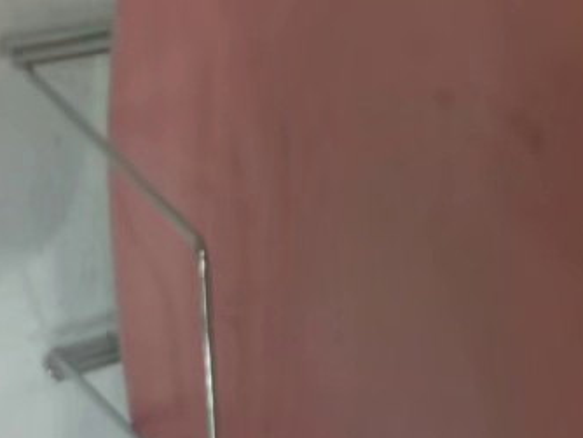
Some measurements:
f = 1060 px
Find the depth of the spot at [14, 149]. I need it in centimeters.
Depth: 27.4 centimeters.

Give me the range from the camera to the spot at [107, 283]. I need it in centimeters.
I'd say 29.7 centimeters.

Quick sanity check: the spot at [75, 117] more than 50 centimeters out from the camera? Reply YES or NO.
NO

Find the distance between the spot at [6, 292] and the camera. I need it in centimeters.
The depth is 28.4 centimeters.

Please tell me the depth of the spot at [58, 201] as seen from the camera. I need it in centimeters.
Approximately 28.4 centimeters.

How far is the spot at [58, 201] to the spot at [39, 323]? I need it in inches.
About 1.4 inches apart.

